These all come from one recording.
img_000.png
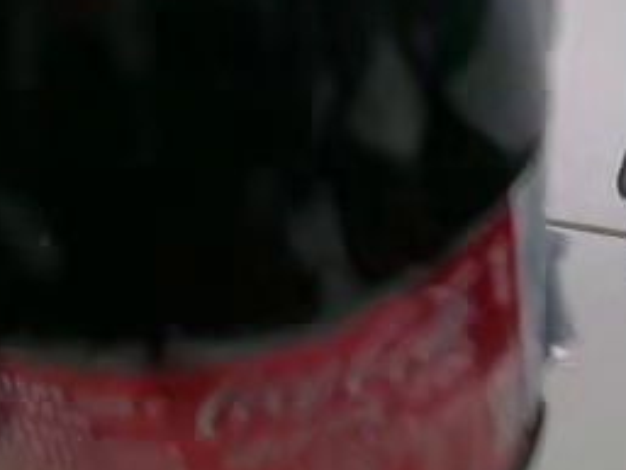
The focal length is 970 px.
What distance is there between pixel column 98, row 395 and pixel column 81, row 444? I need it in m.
0.005m.
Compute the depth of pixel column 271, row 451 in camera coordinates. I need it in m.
0.062m.
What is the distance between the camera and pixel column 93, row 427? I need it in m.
0.061m.
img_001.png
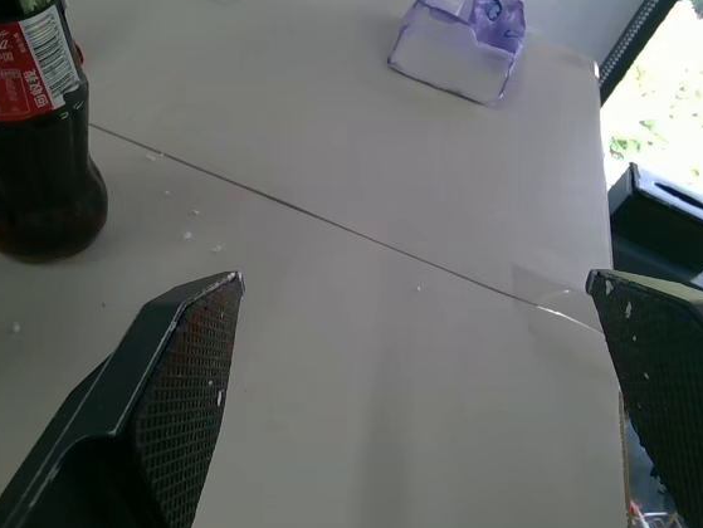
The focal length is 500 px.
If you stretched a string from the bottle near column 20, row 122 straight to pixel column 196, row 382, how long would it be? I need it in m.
0.162m.
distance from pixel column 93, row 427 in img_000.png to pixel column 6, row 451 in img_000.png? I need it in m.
0.009m.
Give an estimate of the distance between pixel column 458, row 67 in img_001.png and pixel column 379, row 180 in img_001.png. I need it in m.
0.171m.
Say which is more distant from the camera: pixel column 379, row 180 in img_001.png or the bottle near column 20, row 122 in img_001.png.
Pixel column 379, row 180 in img_001.png.
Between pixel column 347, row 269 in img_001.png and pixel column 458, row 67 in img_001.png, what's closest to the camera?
Pixel column 347, row 269 in img_001.png.
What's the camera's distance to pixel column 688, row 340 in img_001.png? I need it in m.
0.073m.
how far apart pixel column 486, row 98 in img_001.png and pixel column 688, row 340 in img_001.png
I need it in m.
0.428m.
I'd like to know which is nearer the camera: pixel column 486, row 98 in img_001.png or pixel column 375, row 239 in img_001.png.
Pixel column 375, row 239 in img_001.png.
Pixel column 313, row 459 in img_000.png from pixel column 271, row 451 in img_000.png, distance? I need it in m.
0.003m.
